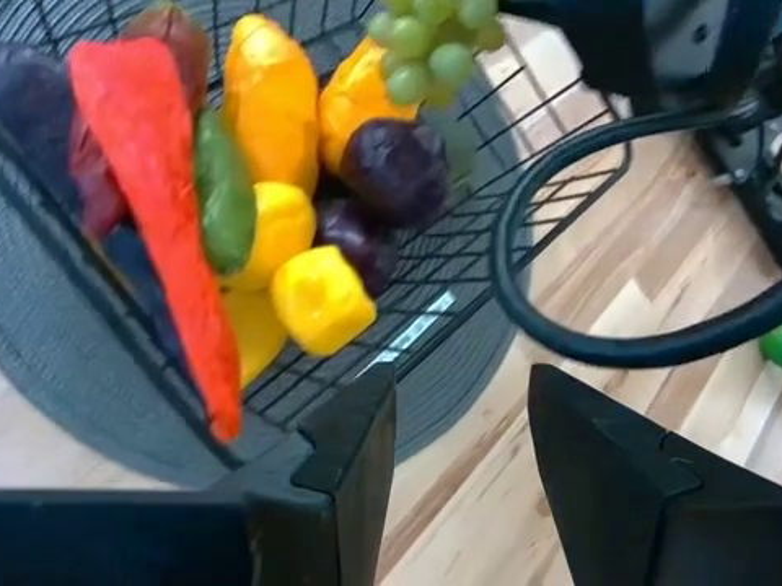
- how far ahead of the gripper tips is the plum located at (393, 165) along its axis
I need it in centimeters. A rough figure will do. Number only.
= 19
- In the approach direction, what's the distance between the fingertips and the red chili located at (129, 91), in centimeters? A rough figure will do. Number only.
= 10
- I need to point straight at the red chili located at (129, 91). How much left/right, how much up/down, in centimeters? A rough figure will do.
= left 11 and up 6
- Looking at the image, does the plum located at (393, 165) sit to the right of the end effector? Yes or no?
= No.
